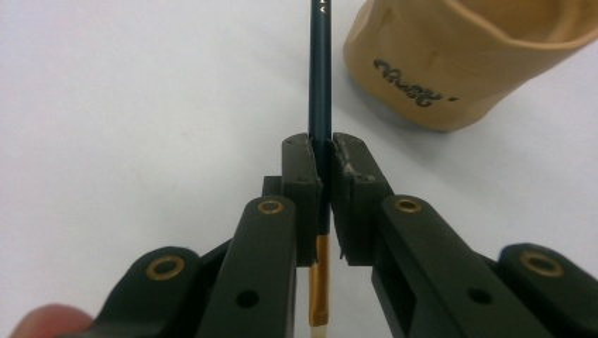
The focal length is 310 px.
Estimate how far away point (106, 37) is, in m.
0.179
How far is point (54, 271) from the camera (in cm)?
15.1
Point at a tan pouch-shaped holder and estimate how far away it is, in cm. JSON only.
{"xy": [440, 54], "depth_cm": 11.0}
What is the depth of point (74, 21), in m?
0.182
